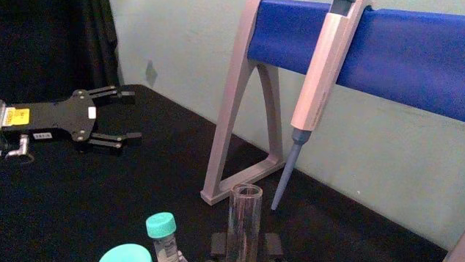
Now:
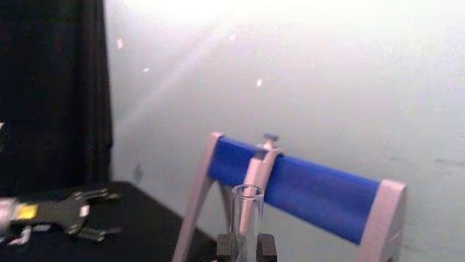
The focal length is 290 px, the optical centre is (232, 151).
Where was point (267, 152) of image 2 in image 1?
[353, 0]
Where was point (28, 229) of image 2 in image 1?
[25, 138]
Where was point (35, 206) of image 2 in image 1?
[29, 109]
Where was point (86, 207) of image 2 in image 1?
[94, 109]
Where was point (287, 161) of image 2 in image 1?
[384, 14]
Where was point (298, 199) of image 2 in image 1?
[399, 74]
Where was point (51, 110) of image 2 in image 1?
[35, 0]
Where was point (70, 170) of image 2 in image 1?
[74, 76]
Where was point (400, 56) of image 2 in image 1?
out of view
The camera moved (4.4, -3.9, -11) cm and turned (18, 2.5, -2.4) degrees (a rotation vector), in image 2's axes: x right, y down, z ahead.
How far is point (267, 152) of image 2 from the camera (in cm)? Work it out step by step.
Match in image 1: (353, 0)
Lens distortion: small
With the camera's turn undone = (353, 0) rotated by (-18, -2.5, 2.4) degrees = (331, 108)
Shift in x = 331 − 267 = 64 px
Pixels from centre = 331 − 232 = 99 px
Depth = (focal length × move right − pixels from centre × move ahead) / shift = (290 × 4.4 − 99 × (-11)) / 64 = (1276 − (-1089)) / 64 = 2365 / 64 = 37.0 cm
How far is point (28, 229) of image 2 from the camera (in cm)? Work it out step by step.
Match in image 1: (25, 138)
Lens distortion: small
With the camera's turn undone = (25, 138) rotated by (-18, -2.5, 2.4) degrees = (-3, 222)
Shift in x = -3 − 28 = -31 px
Pixels from centre = -3 − 232 = -235 px
Depth = (focal length × move right − pixels from centre × move ahead) / shift = (290 × 4.4 − (-235) × (-11)) / (-31) = (1276 − 2585) / (-31) = -1309 / (-31) = 42.2 cm
